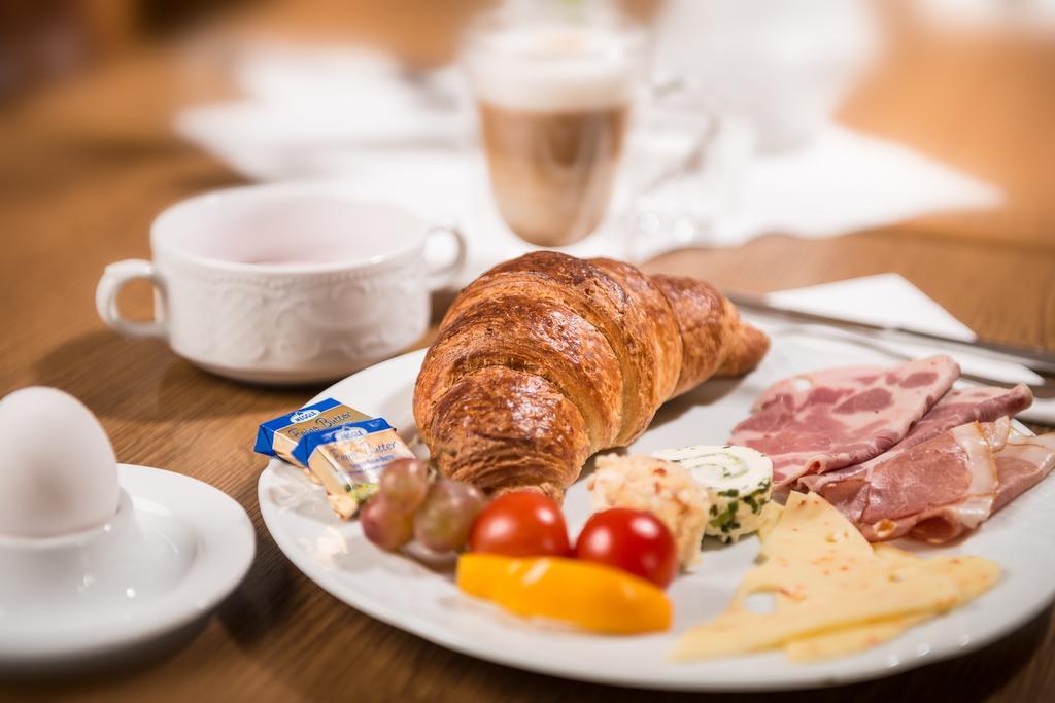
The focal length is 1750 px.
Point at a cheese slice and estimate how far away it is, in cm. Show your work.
Location: (834, 590)
Opposite edges: (682, 638), (995, 565)
Apparent size = √((995 − 682)² + (638 − 565)²) = 321 px
Physical size ≈ 9.9 cm
Depth = focal length × physical size / apparent size = 1750 × 9.9 / 321 = 54.0 cm
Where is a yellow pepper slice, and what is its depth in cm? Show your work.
Location: (568, 591)
Opposite edges: (457, 570), (671, 612)
Apparent size = √((671 − 457)² + (612 − 570)²) = 218 px
Physical size ≈ 6.5 cm
Depth = focal length × physical size / apparent size = 1750 × 6.5 / 218 = 52.2 cm
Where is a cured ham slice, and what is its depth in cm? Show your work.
Location: (842, 415)
Opposite edges: (733, 443), (958, 376)
Apparent size = √((958 − 733)² + (443 − 376)²) = 235 px
Physical size ≈ 9.0 cm
Depth = focal length × physical size / apparent size = 1750 × 9.0 / 235 = 67.0 cm
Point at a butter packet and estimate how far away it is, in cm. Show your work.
Location: (350, 460)
Opposite edges: (316, 479), (397, 434)
Apparent size = √((397 − 316)² + (479 − 434)²) = 93 px
Physical size ≈ 3.1 cm
Depth = focal length × physical size / apparent size = 1750 × 3.1 / 93 = 58.3 cm
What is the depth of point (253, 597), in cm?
56.4
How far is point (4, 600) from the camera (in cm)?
51.9
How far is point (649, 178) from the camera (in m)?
0.972
